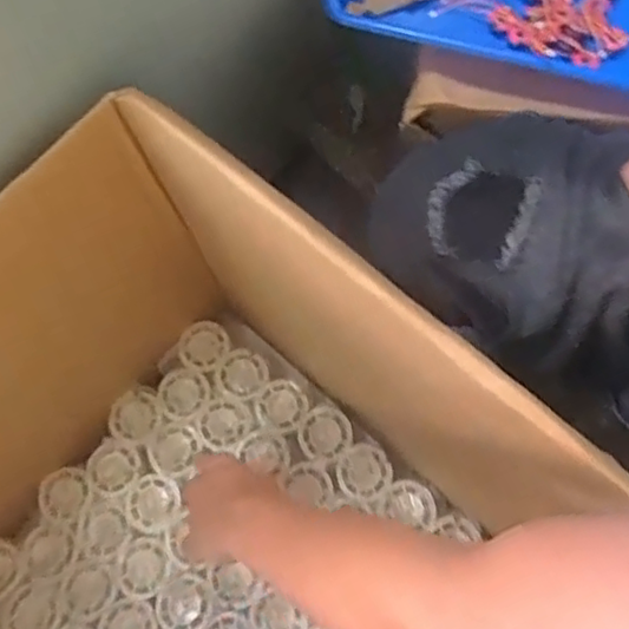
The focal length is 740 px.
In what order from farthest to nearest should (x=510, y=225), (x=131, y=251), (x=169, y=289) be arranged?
(x=169, y=289), (x=131, y=251), (x=510, y=225)

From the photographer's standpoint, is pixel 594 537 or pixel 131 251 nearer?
pixel 594 537

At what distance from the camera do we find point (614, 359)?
515 millimetres

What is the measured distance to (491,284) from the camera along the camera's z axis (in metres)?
0.51

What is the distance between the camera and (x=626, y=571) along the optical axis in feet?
0.81

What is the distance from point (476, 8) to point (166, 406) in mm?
504

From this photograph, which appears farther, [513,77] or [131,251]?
[131,251]

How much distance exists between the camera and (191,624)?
748mm

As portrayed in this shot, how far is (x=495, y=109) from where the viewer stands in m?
0.59

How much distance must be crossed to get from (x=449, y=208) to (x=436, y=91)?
0.14m

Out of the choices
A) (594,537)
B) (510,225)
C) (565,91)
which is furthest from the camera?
(565,91)

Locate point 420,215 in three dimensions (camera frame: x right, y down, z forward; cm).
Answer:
(8.3, -7.8, 57.0)

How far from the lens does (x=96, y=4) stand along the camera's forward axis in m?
0.49

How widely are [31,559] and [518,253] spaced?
0.57m

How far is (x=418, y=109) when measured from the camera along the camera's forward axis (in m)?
0.60

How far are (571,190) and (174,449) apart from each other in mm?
486

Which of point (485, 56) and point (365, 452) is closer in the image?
point (485, 56)

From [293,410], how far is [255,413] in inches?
1.56

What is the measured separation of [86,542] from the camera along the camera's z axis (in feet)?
2.54

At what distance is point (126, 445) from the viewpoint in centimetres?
79.2

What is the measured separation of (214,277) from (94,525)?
0.908ft

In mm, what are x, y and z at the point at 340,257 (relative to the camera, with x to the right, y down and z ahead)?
(15, -33, 426)

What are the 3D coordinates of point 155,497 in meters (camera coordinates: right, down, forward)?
(-0.162, 0.184, 0.777)
